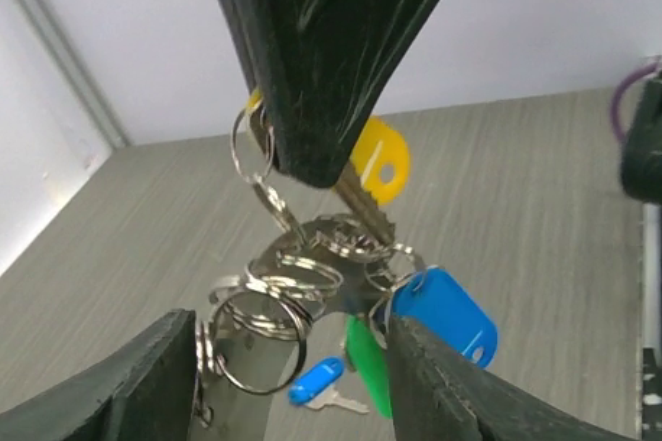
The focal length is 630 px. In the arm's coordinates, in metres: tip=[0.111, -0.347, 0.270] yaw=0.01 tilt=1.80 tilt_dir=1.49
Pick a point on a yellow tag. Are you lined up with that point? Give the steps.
Yellow tag: at (379, 152)
Spot straight below the gripper: (290, 324)
Gap right in the picture ~ 0.031 m
Gap up in the picture ~ 0.033 m
Picture right, in the arm's axes = (cos(yaw), sin(yaw)) = (cos(0.01), sin(0.01)) = (1.000, 0.010)
Picture up, in the arm's axes = (-sin(yaw), cos(yaw)) = (-0.010, 1.000)
Move = gap right * picture right + gap up * picture up = 0.031 * (1.000, 0.010) + 0.033 * (-0.010, 1.000) = (0.031, 0.033) m
New position = tip + move = (0.111, -0.347) + (0.031, 0.033) = (0.142, -0.314) m
Distance to move = sqrt(0.031**2 + 0.033**2) = 0.045 m
Lined up (within 0.02 m)? 0.045 >= 0.02, so no
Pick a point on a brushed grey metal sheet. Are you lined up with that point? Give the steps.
Brushed grey metal sheet: at (515, 213)
Spot straight below the gripper: (290, 324)
Gap right in the picture ~ 0.110 m
Gap up in the picture ~ 0.333 m
Picture right, in the arm's axes = (cos(yaw), sin(yaw)) = (cos(0.01), sin(0.01)) = (1.000, 0.010)
Picture up, in the arm's axes = (-sin(yaw), cos(yaw)) = (-0.010, 1.000)
Move = gap right * picture right + gap up * picture up = 0.110 * (1.000, 0.010) + 0.333 * (-0.010, 1.000) = (0.107, 0.334) m
New position = tip + move = (0.111, -0.347) + (0.107, 0.334) = (0.218, -0.013) m
Distance to move = sqrt(0.107**2 + 0.334**2) = 0.351 m
Lined up (within 0.02 m)? 0.351 >= 0.02, so no
